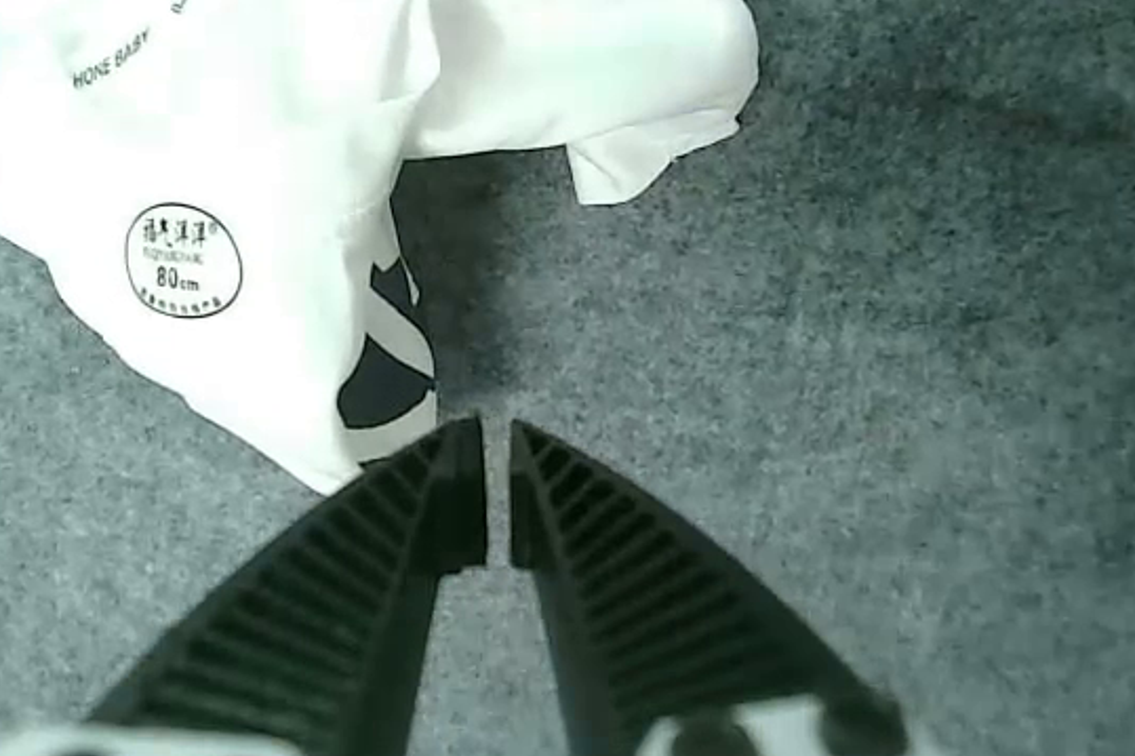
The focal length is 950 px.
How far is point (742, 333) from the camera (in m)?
0.233
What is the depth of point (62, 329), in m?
0.262
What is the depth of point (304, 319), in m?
0.171
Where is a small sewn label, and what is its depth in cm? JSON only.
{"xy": [184, 260], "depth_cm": 17.7}
